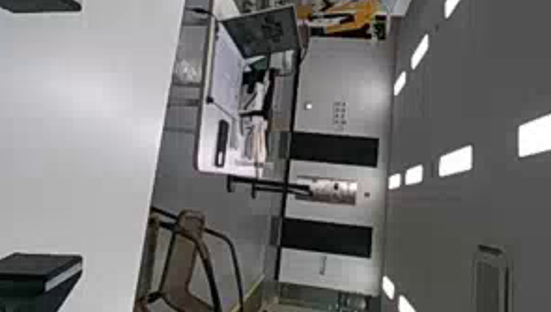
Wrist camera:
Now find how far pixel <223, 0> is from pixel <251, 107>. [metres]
0.41 m
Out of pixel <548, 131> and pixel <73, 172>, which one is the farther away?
pixel <548, 131>
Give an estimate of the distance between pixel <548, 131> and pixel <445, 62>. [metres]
3.26 m
